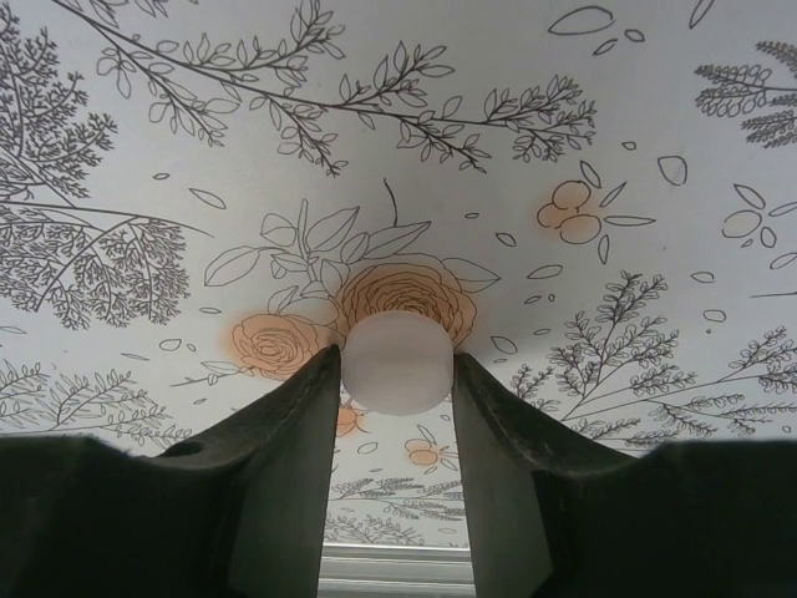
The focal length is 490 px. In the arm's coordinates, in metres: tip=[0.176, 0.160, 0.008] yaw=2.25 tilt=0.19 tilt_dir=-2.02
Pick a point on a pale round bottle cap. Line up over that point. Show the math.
Pale round bottle cap: at (396, 358)
Going straight down, the gripper lands at: (395, 360)
Offset right in the picture ≈ 0.001 m
Offset up in the picture ≈ 0.012 m
Picture right, in the arm's axes = (cos(yaw), sin(yaw)) = (cos(2.25), sin(2.25)) = (-0.628, 0.778)
Picture up, in the arm's axes = (-sin(yaw), cos(yaw)) = (-0.778, -0.628)
Move = offset right × picture right + offset up × picture up = 0.001 × (-0.628, 0.778) + 0.012 × (-0.778, -0.628) = (-0.010, -0.007) m
New position = tip + move = (0.176, 0.160) + (-0.010, -0.007) = (0.166, 0.153) m
Length of the move = √((-0.010)² + (-0.007)²) = 0.012 m
Already lined up (within 0.02 m)? 0.012 < 0.02, so yes
